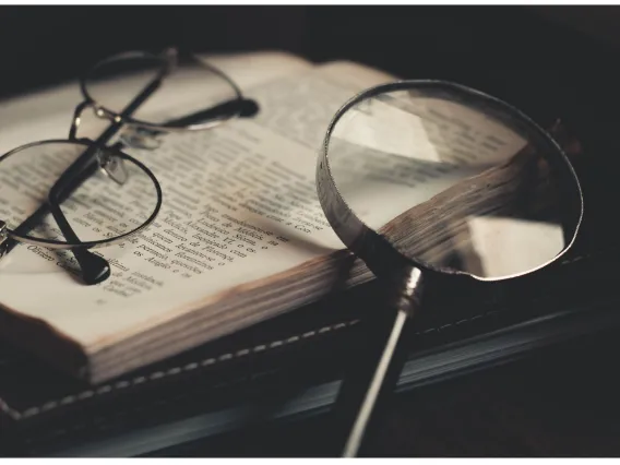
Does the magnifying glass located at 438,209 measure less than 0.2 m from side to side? Yes.
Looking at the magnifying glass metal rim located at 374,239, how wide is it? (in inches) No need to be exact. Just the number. 3
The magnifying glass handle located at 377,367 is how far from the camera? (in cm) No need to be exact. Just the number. 33
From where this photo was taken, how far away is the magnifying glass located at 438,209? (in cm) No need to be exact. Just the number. 38
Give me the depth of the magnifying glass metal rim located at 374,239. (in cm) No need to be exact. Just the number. 35
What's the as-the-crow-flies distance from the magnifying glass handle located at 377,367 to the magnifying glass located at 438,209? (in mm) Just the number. 66
